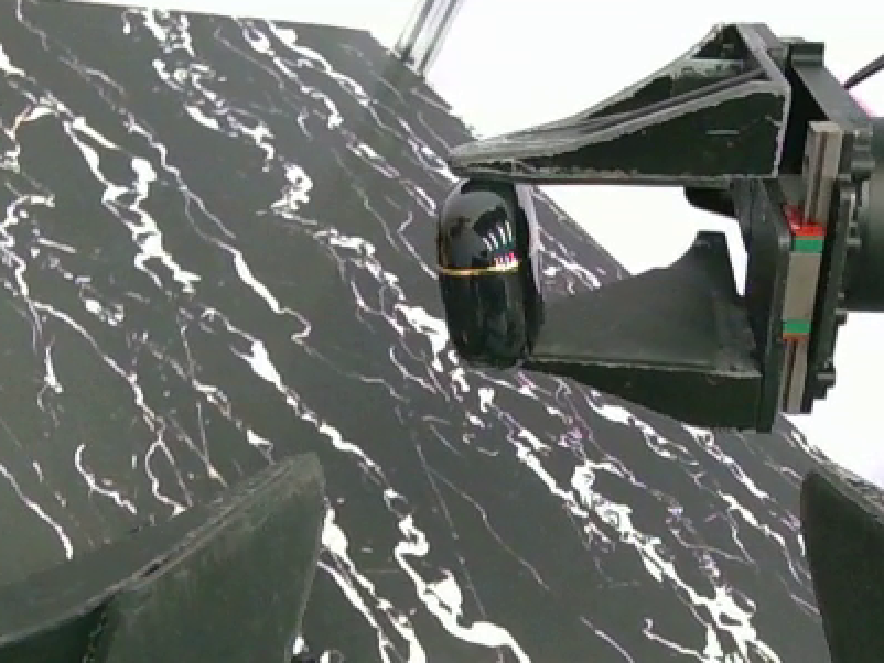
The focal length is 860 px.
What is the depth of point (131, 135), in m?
0.529
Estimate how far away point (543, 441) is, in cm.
52.9
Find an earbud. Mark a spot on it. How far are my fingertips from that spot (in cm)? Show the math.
Where the fingertips would meet: at (558, 487), depth ≈ 14.9 cm
Earbud: at (490, 280), depth ≈ 19.4 cm
Ahead = object depth - fingertip depth = 19.4 - 14.9 = 4.5 cm
Right of the fingertips ≈ -1.6 cm
Down from the fingertips ≈ -4.1 cm
Straight-line distance = sqrt(ahead^2 + right^2 + down^2) = sqrt(4.5^2 + (-1.6)^2 + (-4.1)^2) = 6.3 cm
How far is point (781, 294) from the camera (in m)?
0.216
